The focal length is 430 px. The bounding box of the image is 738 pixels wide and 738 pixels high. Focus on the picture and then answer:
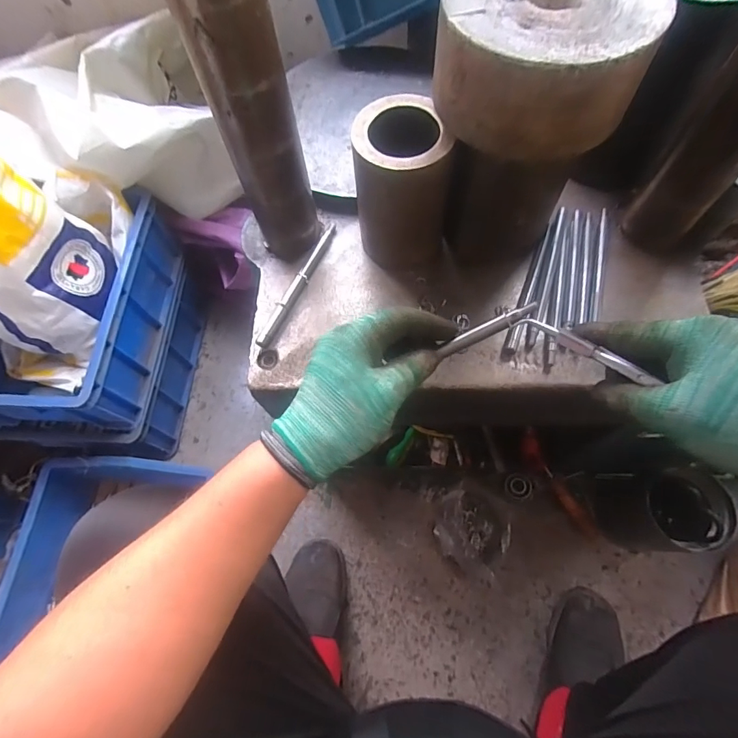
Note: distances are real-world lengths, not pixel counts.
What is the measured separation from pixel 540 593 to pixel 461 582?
134 mm

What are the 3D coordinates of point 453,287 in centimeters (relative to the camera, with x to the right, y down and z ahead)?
(8.9, -8.6, 45.5)

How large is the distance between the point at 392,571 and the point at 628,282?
0.585m

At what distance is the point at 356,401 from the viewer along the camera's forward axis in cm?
28.2

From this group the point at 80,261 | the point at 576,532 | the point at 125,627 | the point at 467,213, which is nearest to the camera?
the point at 125,627

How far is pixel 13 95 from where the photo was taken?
66.8 cm

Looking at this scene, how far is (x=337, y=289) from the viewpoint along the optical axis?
18.09 inches

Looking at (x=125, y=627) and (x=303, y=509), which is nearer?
(x=125, y=627)

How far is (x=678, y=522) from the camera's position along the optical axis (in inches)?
25.41

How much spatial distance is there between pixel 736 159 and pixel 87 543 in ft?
2.073

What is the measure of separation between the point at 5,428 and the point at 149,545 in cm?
66.6

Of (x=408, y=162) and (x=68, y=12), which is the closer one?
(x=408, y=162)

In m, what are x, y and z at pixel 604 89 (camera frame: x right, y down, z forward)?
(0.149, -0.177, 0.271)

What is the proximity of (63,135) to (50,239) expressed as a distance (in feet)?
0.584

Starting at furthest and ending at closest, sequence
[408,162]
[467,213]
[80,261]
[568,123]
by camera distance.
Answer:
[80,261] → [467,213] → [408,162] → [568,123]

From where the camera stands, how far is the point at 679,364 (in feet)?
0.865

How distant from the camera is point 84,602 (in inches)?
10.46

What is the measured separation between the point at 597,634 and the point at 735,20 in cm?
74.5

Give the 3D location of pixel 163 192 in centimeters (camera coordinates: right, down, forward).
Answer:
(-36.3, -31.0, 75.5)

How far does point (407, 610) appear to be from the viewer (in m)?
0.726

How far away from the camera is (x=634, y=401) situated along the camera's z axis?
27.8 centimetres

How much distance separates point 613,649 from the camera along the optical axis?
654mm

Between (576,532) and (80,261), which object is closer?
(80,261)
